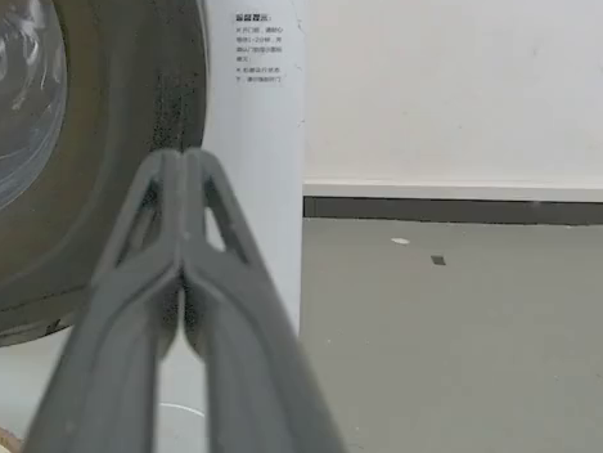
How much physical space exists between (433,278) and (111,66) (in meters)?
0.701

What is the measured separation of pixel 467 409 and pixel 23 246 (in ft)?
1.775

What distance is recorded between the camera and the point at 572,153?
1019 millimetres

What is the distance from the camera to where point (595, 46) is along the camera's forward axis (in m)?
0.927

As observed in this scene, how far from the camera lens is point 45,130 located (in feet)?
1.483

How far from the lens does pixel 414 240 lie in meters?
1.049

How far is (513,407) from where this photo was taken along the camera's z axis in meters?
0.790

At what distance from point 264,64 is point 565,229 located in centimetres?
81.4

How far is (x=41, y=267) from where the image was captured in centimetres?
44.1

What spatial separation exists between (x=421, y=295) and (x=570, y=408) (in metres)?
0.221

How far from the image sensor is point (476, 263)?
3.294 feet

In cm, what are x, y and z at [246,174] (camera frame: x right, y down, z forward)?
(-3.9, -3.6, 44.2)

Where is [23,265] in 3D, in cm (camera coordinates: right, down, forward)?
(-20.2, 3.1, 44.3)

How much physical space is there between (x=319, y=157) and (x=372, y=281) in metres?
0.201

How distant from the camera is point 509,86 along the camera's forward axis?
956mm

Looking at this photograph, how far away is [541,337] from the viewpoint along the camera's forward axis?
883 millimetres

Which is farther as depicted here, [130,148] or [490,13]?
[490,13]

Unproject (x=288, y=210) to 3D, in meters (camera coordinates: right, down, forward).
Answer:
(-0.010, -0.011, 0.460)
